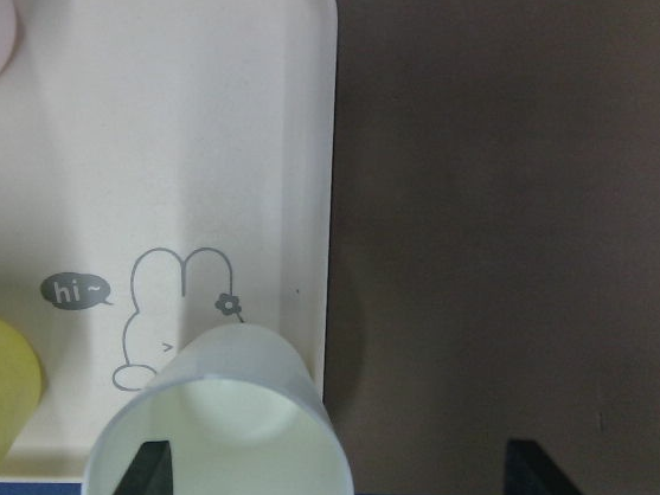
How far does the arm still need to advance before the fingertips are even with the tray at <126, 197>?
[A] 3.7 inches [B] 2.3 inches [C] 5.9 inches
B
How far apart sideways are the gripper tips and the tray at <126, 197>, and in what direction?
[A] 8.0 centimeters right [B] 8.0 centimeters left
B
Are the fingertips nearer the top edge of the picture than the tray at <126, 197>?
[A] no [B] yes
A
